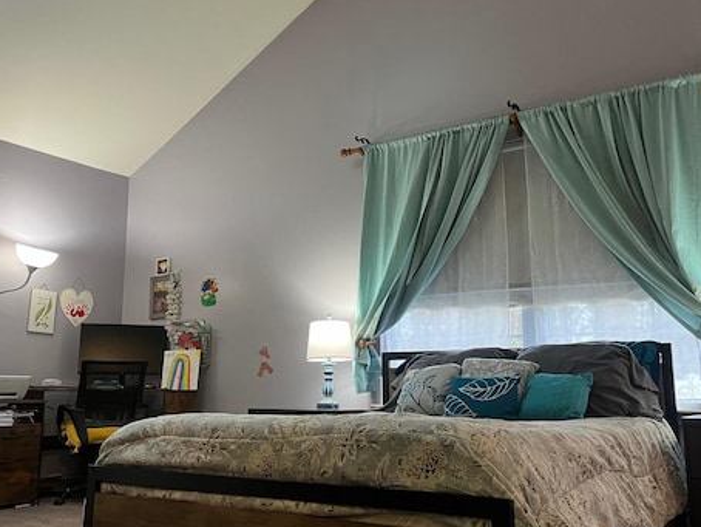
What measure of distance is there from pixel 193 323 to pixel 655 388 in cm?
319

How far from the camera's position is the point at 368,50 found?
4626 mm

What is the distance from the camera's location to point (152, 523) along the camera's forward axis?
2153 millimetres

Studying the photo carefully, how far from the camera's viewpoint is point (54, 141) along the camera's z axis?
16.6 feet

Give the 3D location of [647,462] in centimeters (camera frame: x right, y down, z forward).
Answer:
(110, 74, 254)

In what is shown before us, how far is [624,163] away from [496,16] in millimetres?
1246

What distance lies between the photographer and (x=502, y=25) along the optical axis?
4124 millimetres

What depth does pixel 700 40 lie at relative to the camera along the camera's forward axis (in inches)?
138

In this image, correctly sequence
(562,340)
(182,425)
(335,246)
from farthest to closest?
(335,246) → (562,340) → (182,425)

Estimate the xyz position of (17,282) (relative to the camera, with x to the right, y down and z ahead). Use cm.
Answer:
(-236, 13, 483)

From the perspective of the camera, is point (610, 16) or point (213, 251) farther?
point (213, 251)

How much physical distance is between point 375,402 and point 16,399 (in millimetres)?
2268

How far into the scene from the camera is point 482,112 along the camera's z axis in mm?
4132

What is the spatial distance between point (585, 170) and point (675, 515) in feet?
5.78

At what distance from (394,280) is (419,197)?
0.54 metres

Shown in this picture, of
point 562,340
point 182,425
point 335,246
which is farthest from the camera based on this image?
point 335,246

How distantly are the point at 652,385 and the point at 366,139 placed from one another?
2.32 meters

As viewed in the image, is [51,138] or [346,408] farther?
[51,138]

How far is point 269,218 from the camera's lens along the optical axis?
16.0ft

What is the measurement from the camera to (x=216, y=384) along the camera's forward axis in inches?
193

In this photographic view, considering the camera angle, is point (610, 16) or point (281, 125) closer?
point (610, 16)

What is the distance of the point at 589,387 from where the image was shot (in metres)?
2.97

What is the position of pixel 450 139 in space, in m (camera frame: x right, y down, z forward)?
(0.60, -0.75, 4.15)
